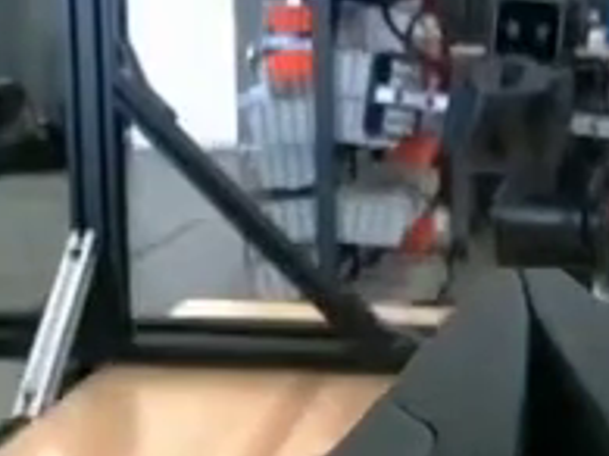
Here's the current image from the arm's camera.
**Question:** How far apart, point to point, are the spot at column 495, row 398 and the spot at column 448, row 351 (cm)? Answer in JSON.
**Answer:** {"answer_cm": 0.9}

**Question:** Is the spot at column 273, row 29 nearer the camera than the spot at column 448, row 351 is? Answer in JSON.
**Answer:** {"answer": false}

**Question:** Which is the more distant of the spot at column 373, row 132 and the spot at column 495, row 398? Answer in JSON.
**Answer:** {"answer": "spot at column 373, row 132"}

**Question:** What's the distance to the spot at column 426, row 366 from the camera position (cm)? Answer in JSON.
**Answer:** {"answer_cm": 7.9}

